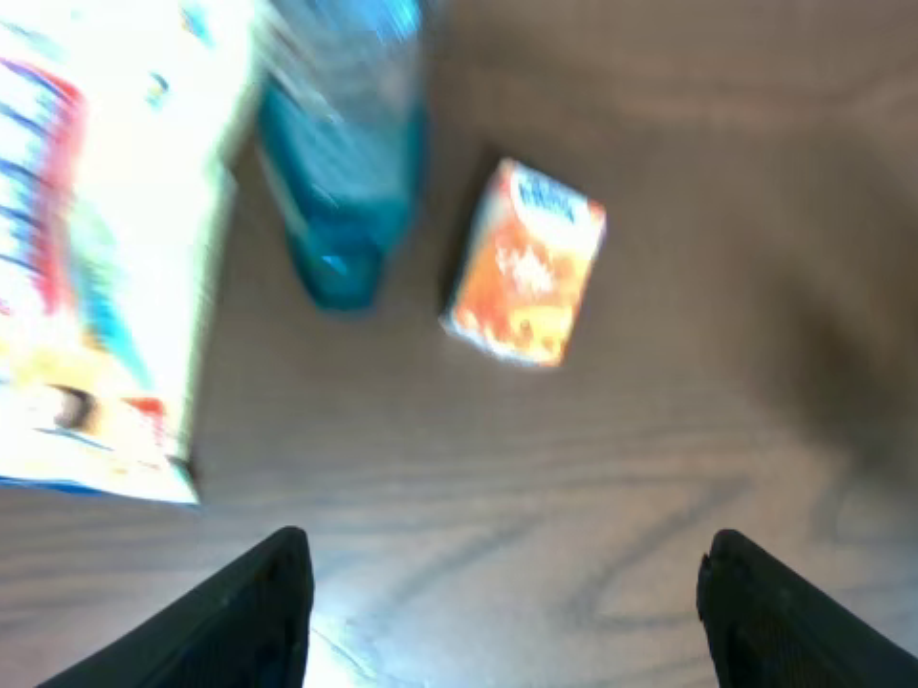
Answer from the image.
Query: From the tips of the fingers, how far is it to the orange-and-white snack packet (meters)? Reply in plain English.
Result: roughly 0.196 m
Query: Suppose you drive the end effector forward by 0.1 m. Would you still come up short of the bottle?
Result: No.
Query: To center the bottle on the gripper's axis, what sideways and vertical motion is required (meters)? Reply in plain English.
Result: About 0.036 m left and 0.057 m up.
